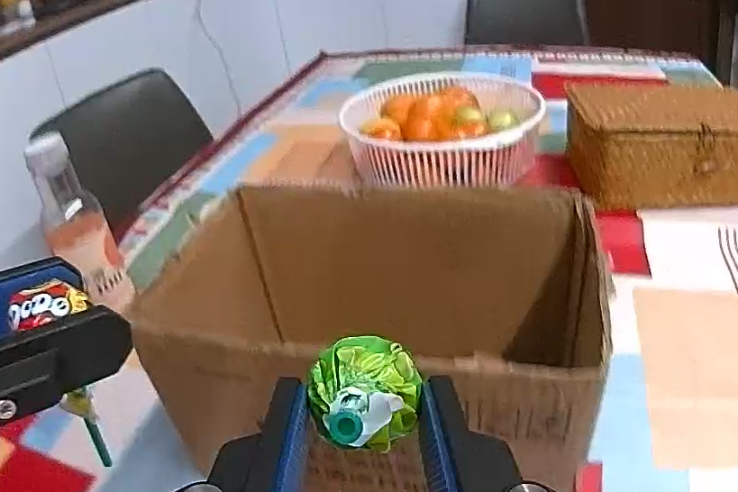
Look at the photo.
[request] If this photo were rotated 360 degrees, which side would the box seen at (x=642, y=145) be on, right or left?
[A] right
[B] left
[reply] A
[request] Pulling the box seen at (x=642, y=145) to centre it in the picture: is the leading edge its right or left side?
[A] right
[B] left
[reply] B
